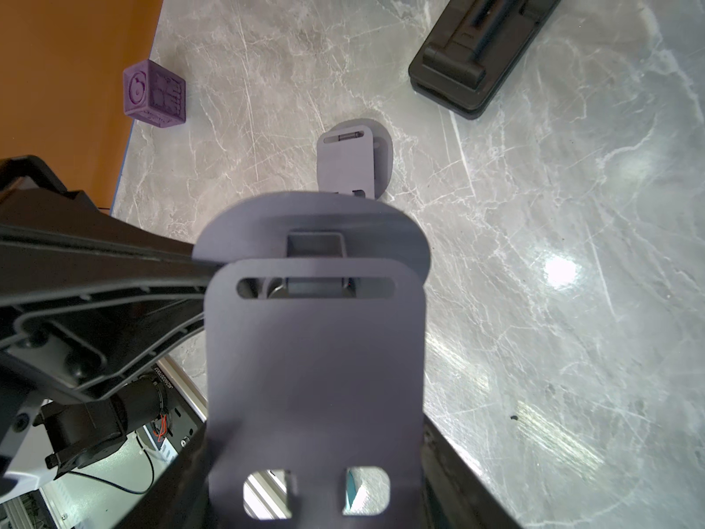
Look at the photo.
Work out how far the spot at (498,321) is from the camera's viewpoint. 273 millimeters
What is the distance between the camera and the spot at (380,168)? 298 millimeters
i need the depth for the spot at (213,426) 70 millimeters
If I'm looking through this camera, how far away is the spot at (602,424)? 253 millimeters
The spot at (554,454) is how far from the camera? 265 millimeters
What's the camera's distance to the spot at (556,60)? 246 millimeters
